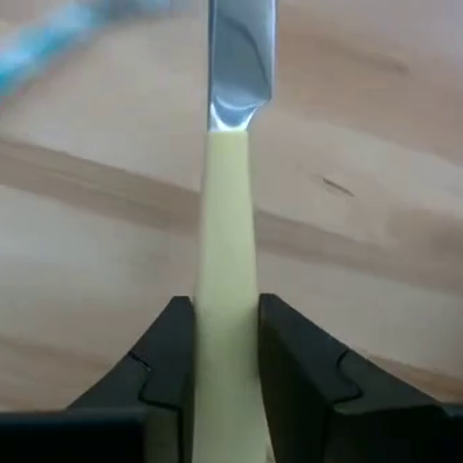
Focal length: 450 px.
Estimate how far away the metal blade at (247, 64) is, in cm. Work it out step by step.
Physical size ≈ 1.5 cm
Opposite edges: (210, 64), (273, 65)
Size in pixels = √((273 − 210)² + (65 − 64)²) = 63 px
Depth = focal length × physical size / size in pixels = 450 × 1.5 / 63 = 10.7 cm
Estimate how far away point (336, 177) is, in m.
0.182
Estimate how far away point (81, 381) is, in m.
0.168
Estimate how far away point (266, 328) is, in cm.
8.7
